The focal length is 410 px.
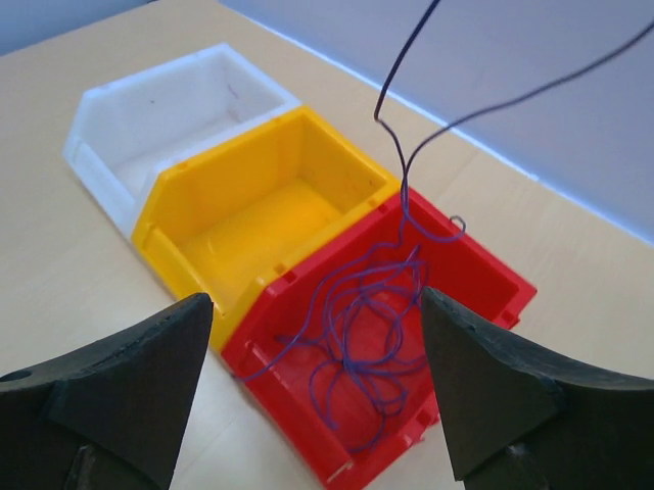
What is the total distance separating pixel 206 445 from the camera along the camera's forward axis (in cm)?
26.7

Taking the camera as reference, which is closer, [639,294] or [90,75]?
[639,294]

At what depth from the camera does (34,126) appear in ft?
1.370

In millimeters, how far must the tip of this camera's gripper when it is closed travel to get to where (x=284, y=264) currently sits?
113

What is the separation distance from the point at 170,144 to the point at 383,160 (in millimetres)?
225

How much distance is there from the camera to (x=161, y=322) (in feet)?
0.362

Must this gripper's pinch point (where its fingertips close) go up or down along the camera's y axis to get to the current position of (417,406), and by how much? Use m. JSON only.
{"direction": "down", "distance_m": 0.075}

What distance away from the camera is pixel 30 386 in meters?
0.064

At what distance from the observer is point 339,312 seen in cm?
32.6

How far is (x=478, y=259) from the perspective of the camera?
0.929 ft

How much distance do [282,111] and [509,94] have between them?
24.4 centimetres

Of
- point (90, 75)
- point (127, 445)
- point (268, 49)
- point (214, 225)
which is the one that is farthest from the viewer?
point (268, 49)

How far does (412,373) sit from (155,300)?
0.209 metres

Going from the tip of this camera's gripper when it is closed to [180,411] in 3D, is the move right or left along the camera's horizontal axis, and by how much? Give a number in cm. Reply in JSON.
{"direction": "left", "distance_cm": 3.8}

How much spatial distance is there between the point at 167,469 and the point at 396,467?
0.206m

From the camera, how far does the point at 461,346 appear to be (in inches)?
4.13

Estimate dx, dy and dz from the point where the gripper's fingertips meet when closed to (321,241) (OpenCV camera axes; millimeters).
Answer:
(0, -23, 126)

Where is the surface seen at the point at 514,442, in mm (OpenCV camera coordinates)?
(35, 37, 75)

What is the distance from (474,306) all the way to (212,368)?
201 mm

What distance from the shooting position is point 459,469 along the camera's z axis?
108 millimetres

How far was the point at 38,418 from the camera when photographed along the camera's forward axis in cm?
6.1

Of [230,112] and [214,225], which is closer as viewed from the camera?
[214,225]

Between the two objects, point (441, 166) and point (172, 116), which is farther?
point (441, 166)

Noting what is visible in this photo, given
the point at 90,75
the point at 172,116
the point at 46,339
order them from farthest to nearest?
the point at 90,75 → the point at 172,116 → the point at 46,339

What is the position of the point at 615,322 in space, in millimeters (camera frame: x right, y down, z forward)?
(254, 66, 353)

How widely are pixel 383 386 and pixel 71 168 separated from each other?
356 mm

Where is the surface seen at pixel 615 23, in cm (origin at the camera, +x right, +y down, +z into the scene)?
(23.5, -18.3, 32.7)
